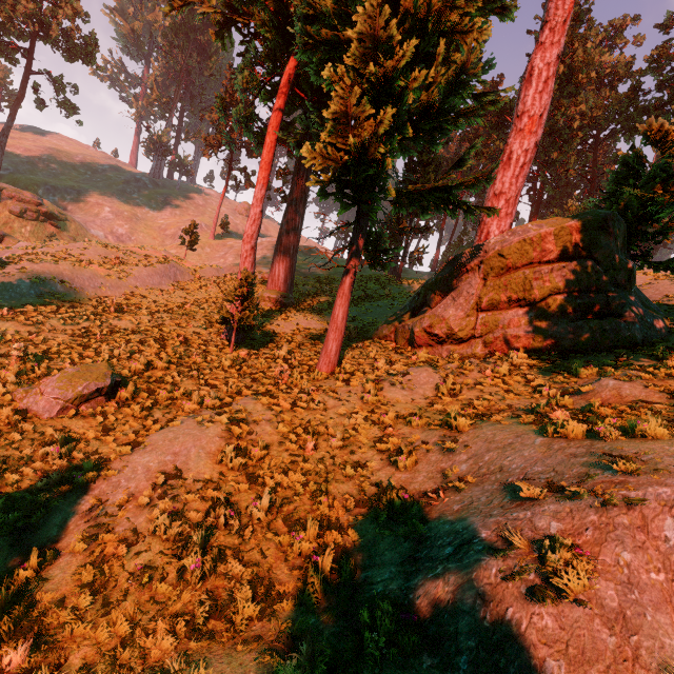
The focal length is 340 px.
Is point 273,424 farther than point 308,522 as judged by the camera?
Yes

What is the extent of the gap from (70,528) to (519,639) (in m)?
6.89

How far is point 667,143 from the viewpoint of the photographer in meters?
14.8

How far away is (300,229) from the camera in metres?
24.7

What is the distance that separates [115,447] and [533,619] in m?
7.78

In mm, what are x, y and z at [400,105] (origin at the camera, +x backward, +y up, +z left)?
(-9430, 6468, -1783)

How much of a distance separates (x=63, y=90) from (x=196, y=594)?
64895 mm

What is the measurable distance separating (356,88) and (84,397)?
10.7 meters

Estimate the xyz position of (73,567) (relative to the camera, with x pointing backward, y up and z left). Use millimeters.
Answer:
(-5066, -3459, 3966)

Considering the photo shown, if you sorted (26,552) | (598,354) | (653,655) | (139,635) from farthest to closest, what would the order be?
(598,354) → (26,552) → (139,635) → (653,655)

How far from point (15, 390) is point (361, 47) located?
41.4 feet

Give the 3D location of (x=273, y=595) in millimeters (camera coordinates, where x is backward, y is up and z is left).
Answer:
(-4316, -3311, 816)

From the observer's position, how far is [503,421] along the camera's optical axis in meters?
6.62

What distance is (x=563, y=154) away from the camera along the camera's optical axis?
34688 mm

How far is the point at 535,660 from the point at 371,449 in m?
4.29

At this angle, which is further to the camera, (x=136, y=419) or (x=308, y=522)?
(x=136, y=419)

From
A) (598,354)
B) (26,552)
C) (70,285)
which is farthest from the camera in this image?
(70,285)

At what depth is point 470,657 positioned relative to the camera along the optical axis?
122 inches

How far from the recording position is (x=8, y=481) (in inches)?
247

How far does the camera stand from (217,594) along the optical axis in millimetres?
4492

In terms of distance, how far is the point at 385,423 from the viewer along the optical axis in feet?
25.7

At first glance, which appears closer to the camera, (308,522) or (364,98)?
(308,522)

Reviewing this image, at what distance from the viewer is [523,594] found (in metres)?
3.25
